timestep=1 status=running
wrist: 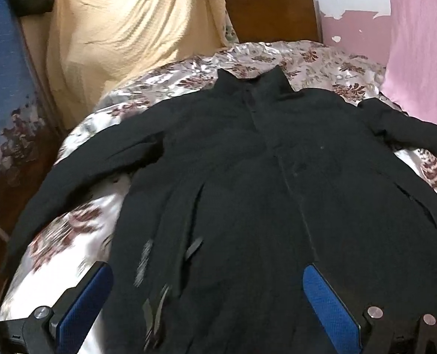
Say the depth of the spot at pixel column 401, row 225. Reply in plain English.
Around 8.6 inches.

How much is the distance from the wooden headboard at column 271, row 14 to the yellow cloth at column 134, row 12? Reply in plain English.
Best guess: 38.7 inches.

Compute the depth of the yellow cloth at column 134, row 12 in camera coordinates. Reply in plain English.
That's 40.4 inches.

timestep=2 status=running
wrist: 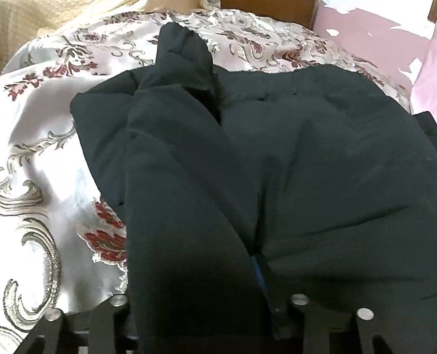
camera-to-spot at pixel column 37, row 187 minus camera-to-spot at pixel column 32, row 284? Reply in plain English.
Something like 2.0 inches.

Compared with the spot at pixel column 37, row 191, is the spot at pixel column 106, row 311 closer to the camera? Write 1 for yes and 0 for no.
1

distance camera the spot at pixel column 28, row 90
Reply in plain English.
6.4 inches or so.

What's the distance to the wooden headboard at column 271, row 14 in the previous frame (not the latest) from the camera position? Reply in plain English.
54.1 inches or so.

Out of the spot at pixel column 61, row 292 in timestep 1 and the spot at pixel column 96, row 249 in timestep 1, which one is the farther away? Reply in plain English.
I think the spot at pixel column 96, row 249 in timestep 1.

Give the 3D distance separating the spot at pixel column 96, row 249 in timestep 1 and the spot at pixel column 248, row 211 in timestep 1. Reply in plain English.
roughly 7.8 inches

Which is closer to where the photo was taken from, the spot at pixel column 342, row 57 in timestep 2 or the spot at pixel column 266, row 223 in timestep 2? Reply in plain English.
The spot at pixel column 266, row 223 in timestep 2.

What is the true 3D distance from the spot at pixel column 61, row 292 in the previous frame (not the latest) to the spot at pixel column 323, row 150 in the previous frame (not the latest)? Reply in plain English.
They're about 18.3 inches apart.

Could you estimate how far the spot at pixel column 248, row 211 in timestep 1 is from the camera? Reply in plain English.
Somewhere near 10.7 inches.

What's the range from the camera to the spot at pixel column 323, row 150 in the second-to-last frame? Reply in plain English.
Maybe 15.4 inches.

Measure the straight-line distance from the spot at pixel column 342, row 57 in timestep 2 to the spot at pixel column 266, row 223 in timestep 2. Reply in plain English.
~42.2 inches

